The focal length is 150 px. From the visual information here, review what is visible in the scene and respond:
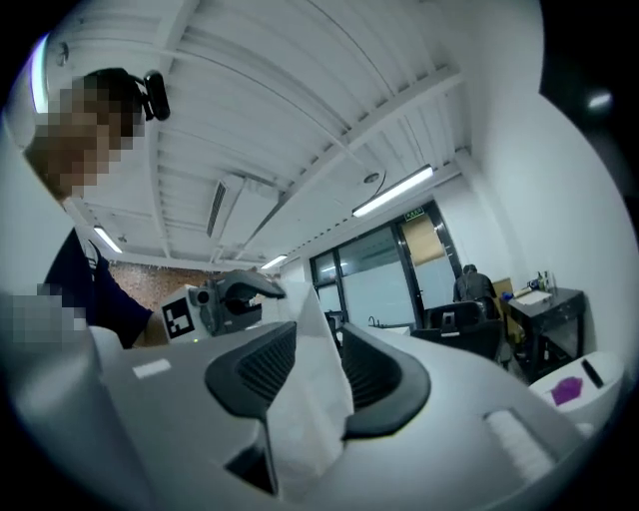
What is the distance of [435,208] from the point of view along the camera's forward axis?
2.27 meters

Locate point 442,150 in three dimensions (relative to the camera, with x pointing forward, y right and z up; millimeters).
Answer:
(1545, 1738, 1427)

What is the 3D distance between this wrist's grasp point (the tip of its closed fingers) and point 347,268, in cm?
354.0

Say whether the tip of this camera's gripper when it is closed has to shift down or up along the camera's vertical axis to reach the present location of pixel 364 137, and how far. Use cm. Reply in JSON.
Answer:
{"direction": "up", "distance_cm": 117.6}

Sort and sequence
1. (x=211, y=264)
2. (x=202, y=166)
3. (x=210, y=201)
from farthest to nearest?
(x=211, y=264), (x=210, y=201), (x=202, y=166)

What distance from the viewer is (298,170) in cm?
178.6

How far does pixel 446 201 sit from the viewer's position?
191.0cm

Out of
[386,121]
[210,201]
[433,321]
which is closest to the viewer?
[433,321]

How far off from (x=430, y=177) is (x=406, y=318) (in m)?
2.52

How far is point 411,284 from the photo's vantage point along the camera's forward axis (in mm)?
2470

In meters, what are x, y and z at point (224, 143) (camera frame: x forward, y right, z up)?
(1.211, -1.005, 1.119)

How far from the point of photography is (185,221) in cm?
216.0

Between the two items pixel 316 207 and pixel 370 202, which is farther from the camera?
pixel 316 207

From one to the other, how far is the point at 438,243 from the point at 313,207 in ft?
7.57

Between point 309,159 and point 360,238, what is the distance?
7.238ft

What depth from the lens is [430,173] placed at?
142.2 cm

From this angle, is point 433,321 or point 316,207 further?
point 316,207

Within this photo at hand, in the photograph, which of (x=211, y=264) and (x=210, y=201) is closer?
(x=210, y=201)

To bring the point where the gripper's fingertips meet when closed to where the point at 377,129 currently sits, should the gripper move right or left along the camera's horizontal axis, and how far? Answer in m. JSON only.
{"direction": "right", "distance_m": 0.563}

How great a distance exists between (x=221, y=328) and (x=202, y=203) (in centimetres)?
255.1

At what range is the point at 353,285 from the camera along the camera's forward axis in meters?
3.37

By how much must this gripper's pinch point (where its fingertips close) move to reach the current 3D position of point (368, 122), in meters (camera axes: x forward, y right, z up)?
(1.067, 0.481, 1.311)

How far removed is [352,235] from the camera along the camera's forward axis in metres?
3.41

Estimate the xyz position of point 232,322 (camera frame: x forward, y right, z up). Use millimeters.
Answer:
(185, -126, -104)

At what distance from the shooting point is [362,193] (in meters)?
2.41

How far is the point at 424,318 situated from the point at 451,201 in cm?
203.1

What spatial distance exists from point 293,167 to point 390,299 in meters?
2.83
